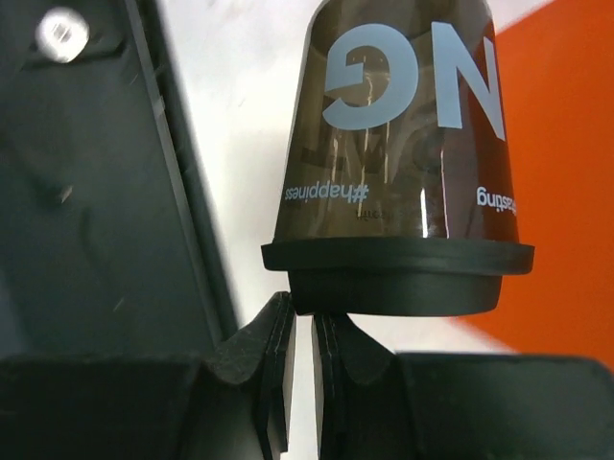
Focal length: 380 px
Range to pixel (95, 52)? Tell me briefly.
Answer:
Depth: 26.0 centimeters.
How far away from the viewer does pixel (353, 260) sit? Tell me briefly.
Answer:
Around 9.6 centimeters.
How far apart, point to point, are pixel (489, 216) and pixel (353, 260)? Tell me briefly.
Answer:
Around 4.0 centimeters, point to point.
Between pixel (337, 54) and pixel (135, 120), how much farther out is the latter? Tell me briefly.
Answer:
Close to 16.0 centimeters.
How far is pixel (489, 216) from me, looking through this camera? Tell me briefly.
Answer:
About 10.1 centimeters.
How far is pixel (135, 120) from pixel (239, 343)? Tell me briefly.
Answer:
Somewhere around 24.1 centimeters.
Checking: how far is pixel (239, 343) from my camera right now? Answer in a sentence.
Answer:
I'd say 8.4 centimeters.
From where this photo was taken, how far away is pixel (222, 140)? Tell me briefly.
Answer:
Approximately 28.7 centimeters.
